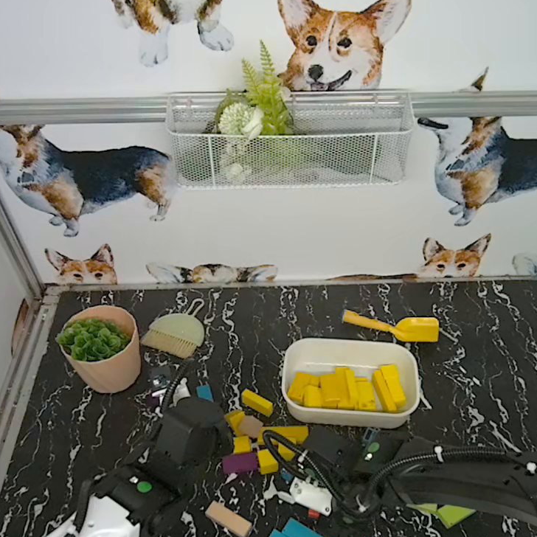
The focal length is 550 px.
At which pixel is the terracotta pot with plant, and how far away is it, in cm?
(102, 344), 97.5 cm
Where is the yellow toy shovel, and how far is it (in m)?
(410, 329), 1.152 m
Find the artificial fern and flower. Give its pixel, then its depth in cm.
(261, 108), 83.5 cm
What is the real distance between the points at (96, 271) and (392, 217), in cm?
67.0
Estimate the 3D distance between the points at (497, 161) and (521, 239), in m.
0.217
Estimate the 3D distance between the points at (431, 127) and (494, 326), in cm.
43.5
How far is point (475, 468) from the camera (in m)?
0.551
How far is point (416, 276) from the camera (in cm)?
128.7
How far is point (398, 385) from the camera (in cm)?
104.0
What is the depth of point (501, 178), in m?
1.099
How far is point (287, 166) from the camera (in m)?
0.904
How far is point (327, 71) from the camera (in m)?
0.921
